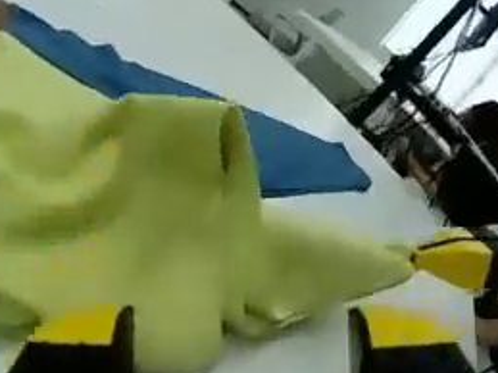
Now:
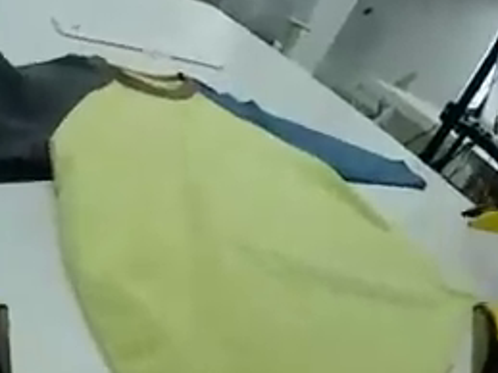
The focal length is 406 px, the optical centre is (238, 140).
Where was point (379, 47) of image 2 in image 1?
out of view
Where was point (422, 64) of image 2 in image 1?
[349, 1]
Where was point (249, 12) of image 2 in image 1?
out of view
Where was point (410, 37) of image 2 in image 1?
out of view
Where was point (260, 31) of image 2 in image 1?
out of view
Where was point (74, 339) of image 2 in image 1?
out of view
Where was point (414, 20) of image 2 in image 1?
out of view
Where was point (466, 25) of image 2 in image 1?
out of view
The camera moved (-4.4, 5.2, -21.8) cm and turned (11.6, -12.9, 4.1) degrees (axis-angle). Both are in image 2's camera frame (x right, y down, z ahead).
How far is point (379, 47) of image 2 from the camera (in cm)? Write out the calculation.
Match in image 1: out of view, so can't triangulate
Depth ≈ 491.9 cm
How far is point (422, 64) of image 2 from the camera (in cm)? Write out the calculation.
Match in image 1: (349, 1)
Lens distortion: too large to triangulate
Depth ≈ 459.9 cm
